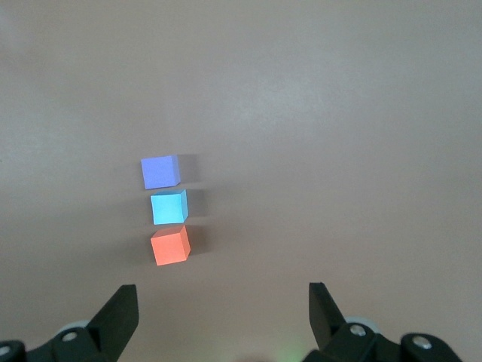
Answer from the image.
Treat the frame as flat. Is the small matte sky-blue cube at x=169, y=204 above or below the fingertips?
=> Above.
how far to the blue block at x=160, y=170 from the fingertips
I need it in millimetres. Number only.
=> 444
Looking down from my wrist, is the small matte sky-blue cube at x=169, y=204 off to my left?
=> Yes.
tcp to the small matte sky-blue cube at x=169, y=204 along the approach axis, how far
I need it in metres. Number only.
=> 0.43
